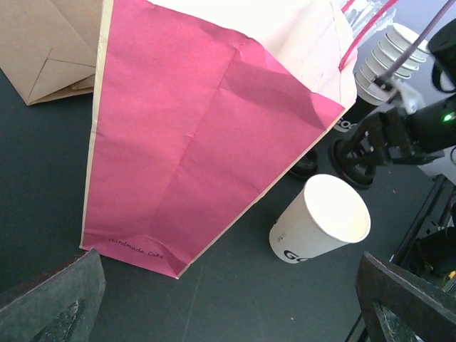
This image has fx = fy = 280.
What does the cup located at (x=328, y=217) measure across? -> Probably around 8 centimetres.
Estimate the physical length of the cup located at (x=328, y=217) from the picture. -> I'd guess 12 centimetres.
